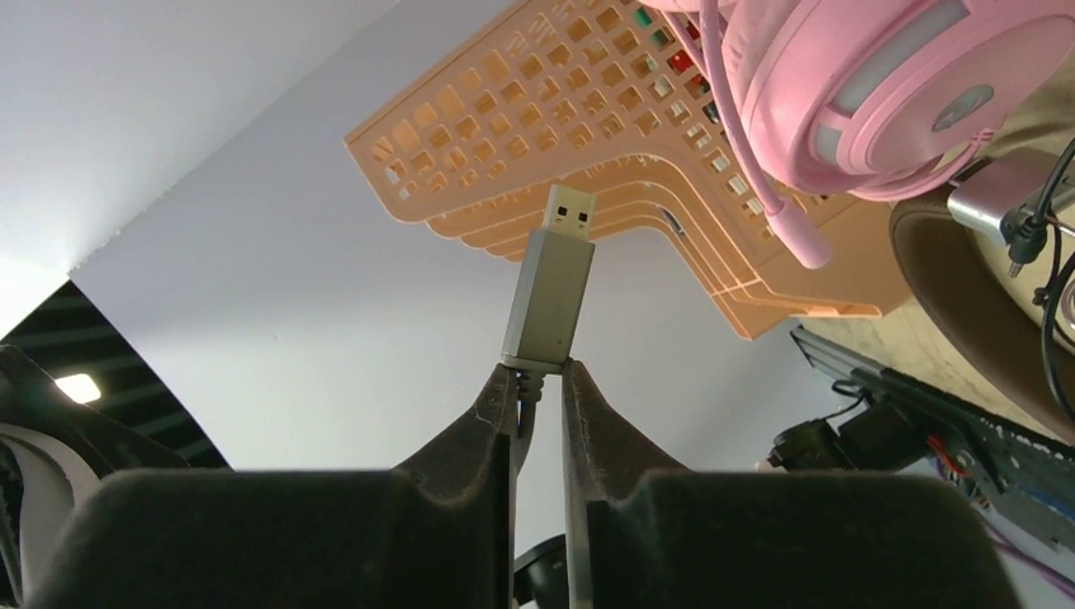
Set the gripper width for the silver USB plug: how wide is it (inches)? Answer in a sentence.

My estimate is 0.7 inches.

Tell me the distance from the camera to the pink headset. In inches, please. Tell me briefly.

Looks like 5.4 inches.

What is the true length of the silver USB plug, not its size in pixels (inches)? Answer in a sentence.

It measures roughly 1.9 inches.

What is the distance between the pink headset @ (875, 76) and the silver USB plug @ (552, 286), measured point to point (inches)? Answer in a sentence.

It's about 3.8 inches.

